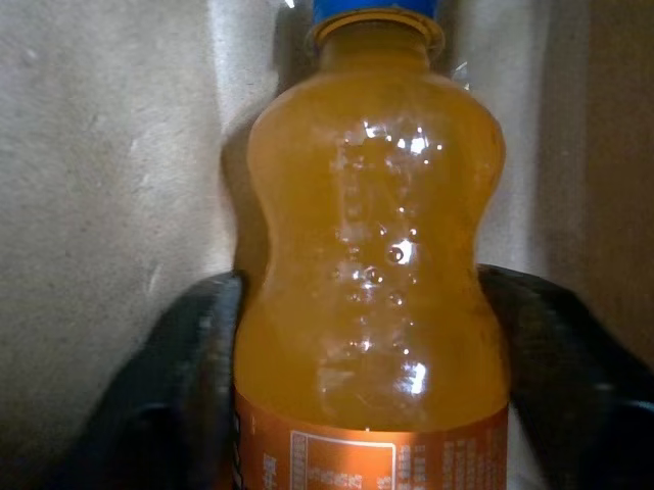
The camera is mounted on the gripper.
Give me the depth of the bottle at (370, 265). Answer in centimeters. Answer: 7.5
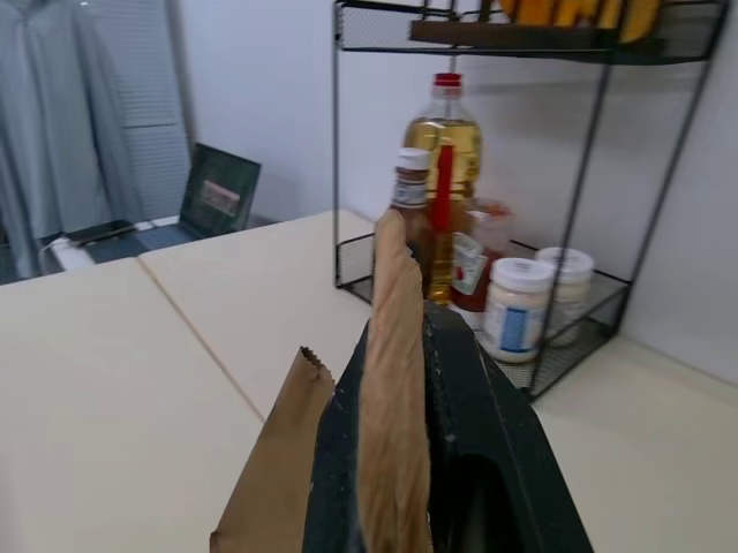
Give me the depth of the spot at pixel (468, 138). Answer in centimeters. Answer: 48.4
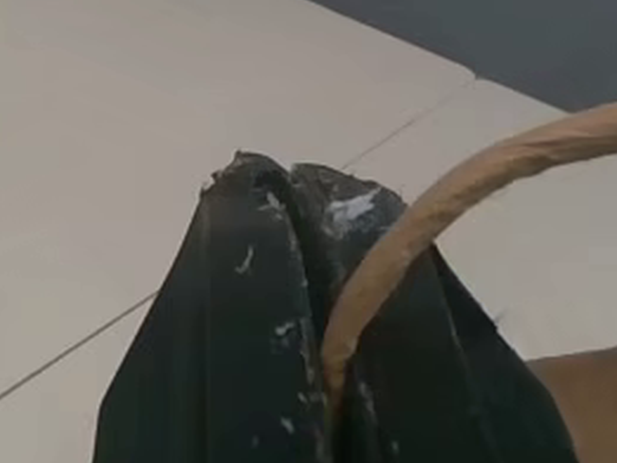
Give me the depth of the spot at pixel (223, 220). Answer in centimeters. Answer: 8.0
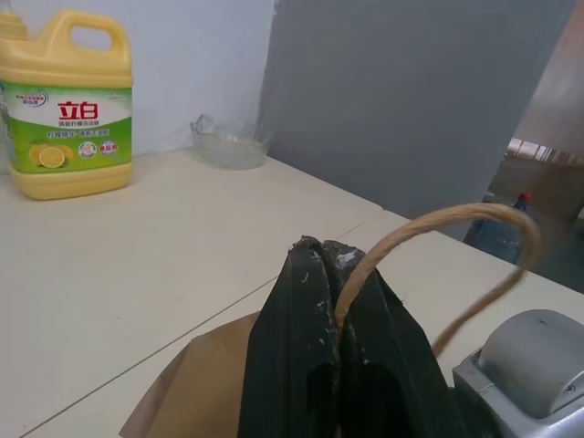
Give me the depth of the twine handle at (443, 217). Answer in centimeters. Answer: 6.9
